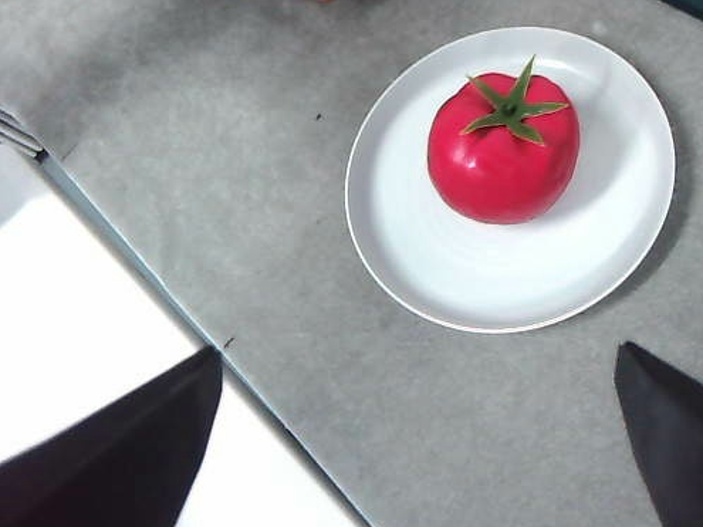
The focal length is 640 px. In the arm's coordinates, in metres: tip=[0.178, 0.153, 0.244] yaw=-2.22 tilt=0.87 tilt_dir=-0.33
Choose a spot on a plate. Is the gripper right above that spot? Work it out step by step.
Plate: pixel (469, 276)
Spot straight below the gripper: (574, 455)
Error right in the image: about -0.049 m
Error up in the image: about 0.094 m
Image right, in the arm's axes = (cos(yaw), sin(yaw)) = (cos(-2.22), sin(-2.22)) = (-0.605, -0.797)
Image up, in the arm's axes = (-sin(yaw), cos(yaw)) = (0.797, -0.605)
Move = error right * image right + error up * image up = -0.049 * (-0.605, -0.797) + 0.094 * (0.797, -0.605) = (0.105, -0.018) m
Target = tip + move = (0.178, 0.153) + (0.105, -0.018) = (0.283, 0.135) m
Distance to move = sqrt(0.105^2 + (-0.018)^2) = 0.107 m
Lined up (within 0.02 m)? 0.107 >= 0.02, so no
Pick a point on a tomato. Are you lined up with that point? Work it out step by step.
Tomato: pixel (503, 138)
Spot straight below the gripper: (574, 455)
Error right in the image: about -0.012 m
Error up in the image: about 0.139 m
Image right, in the arm's axes = (cos(yaw), sin(yaw)) = (cos(-2.22), sin(-2.22)) = (-0.605, -0.797)
Image up, in the arm's axes = (-sin(yaw), cos(yaw)) = (0.797, -0.605)
Move = error right * image right + error up * image up = -0.012 * (-0.605, -0.797) + 0.139 * (0.797, -0.605) = (0.118, -0.075) m
Target = tip + move = (0.178, 0.153) + (0.118, -0.075) = (0.296, 0.078) m
Distance to move = sqrt(0.118^2 + (-0.075)^2) = 0.140 m
Lined up (within 0.02 m)? 0.140 >= 0.02, so no
